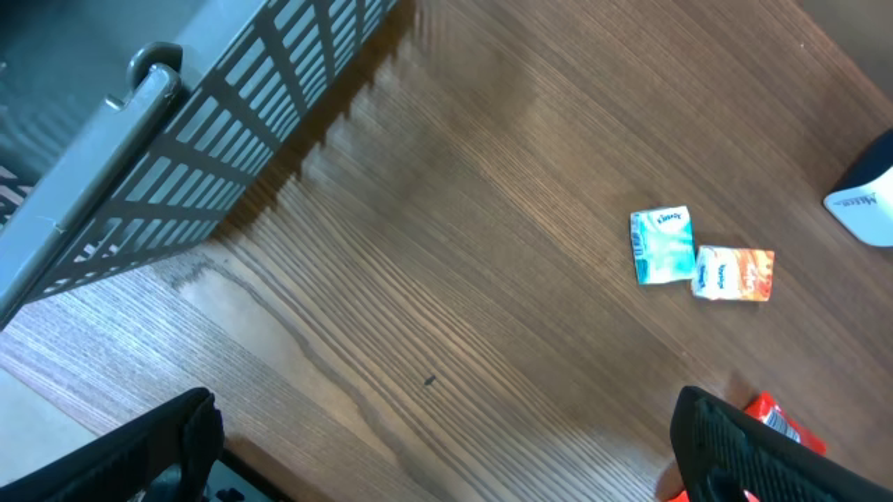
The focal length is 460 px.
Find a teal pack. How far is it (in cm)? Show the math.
Location: (662, 234)
Edges: (658, 210), (668, 282)
Size in the image = sqrt((668 - 658)^2 + (282 - 210)^2) = 73 px
Physical size ≈ 7.1 cm
Depth = focal length * physical size / size in the image = 460 * 7.1 / 73 = 44.7 cm
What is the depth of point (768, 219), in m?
0.483
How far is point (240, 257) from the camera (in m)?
0.417
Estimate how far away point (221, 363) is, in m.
0.417
